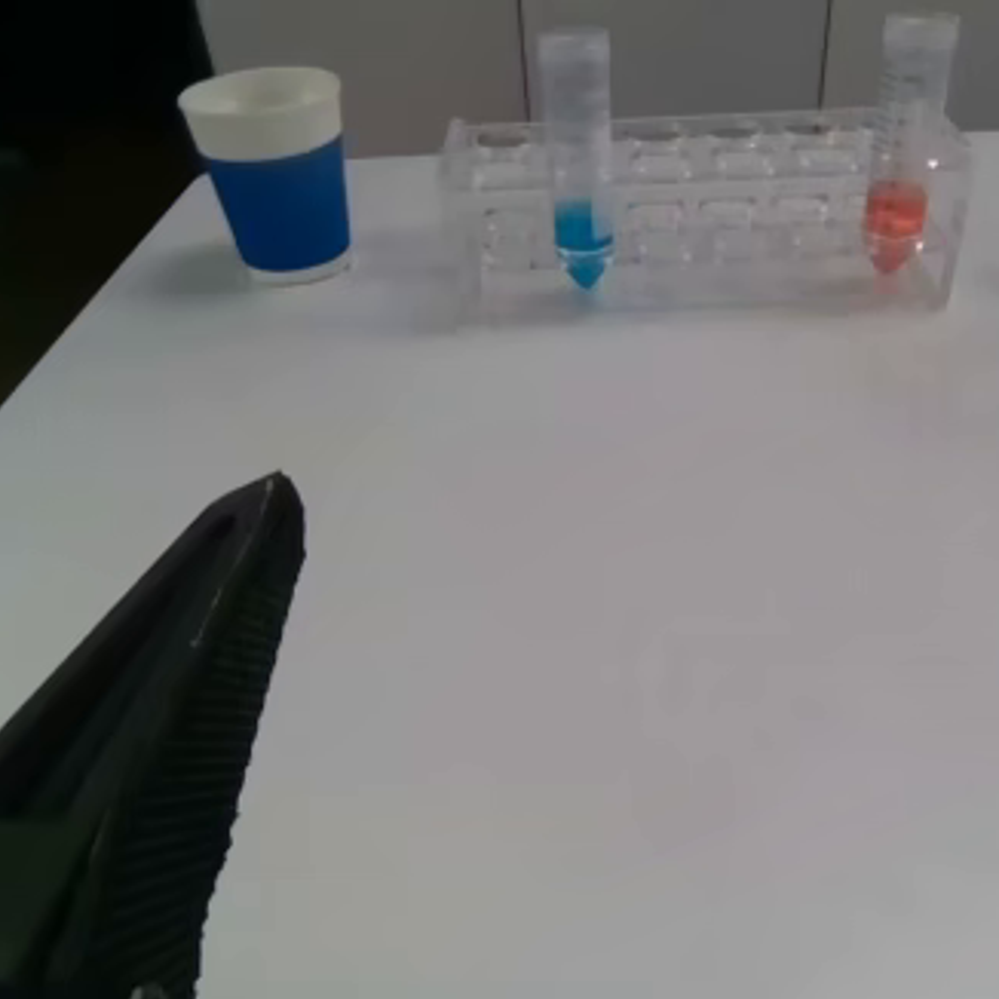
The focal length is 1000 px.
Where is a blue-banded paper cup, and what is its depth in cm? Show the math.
Position in the image: (258, 111)
Opposite edges: (257, 72), (273, 282)
Size in the image = √((273 - 257)² + (282 - 72)²) = 211 px
Actual size ≈ 10.5 cm
Distance = focal length × actual size / size in the image = 1000 × 10.5 / 211 = 49.8 cm
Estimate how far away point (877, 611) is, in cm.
31.6
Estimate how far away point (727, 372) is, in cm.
43.3
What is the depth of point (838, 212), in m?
0.46
